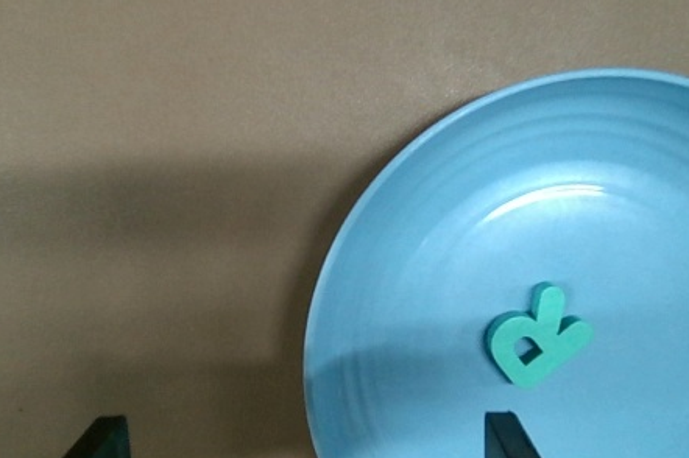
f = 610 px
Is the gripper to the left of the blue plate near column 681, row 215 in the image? yes
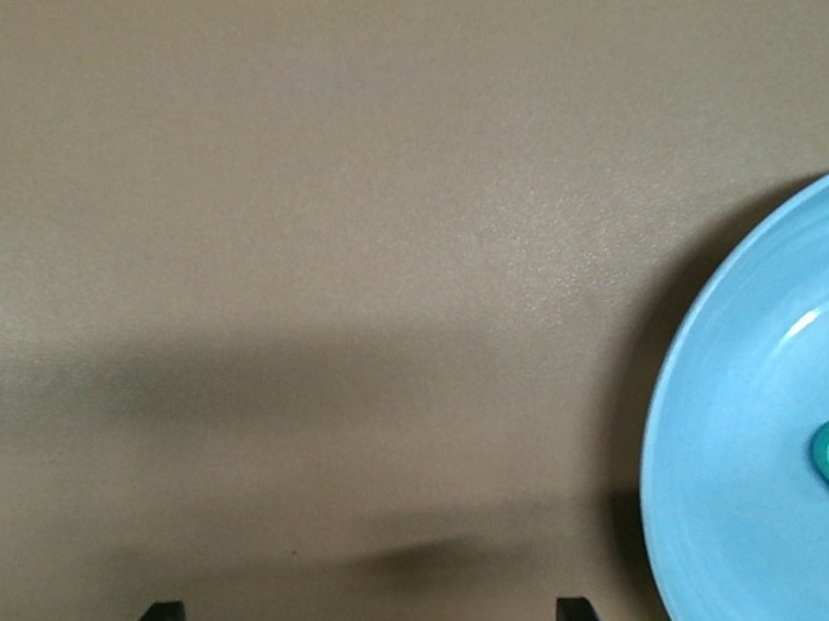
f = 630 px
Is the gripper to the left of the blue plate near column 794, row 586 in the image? yes
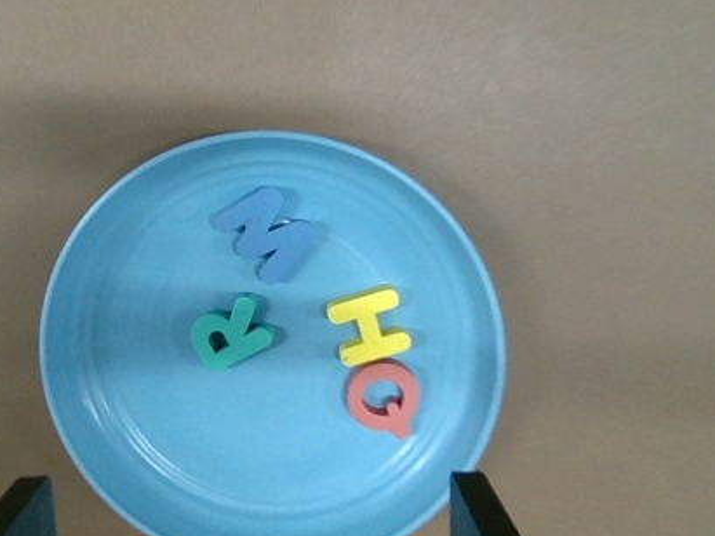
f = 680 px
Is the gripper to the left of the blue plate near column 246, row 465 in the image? no
